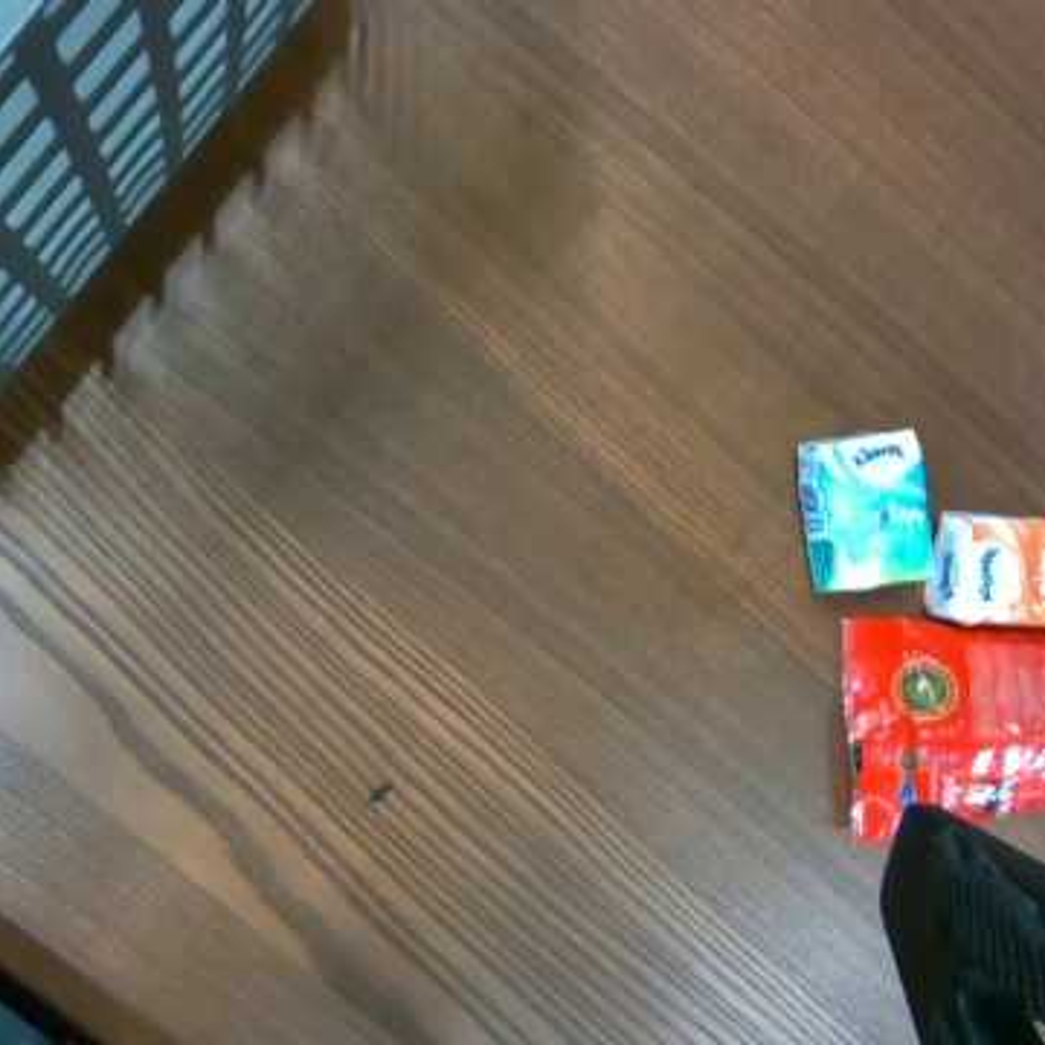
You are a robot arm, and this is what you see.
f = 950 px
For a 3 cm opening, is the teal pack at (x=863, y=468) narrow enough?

no

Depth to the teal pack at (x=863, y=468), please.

In camera coordinates, the teal pack at (x=863, y=468) has a depth of 43.8 cm.

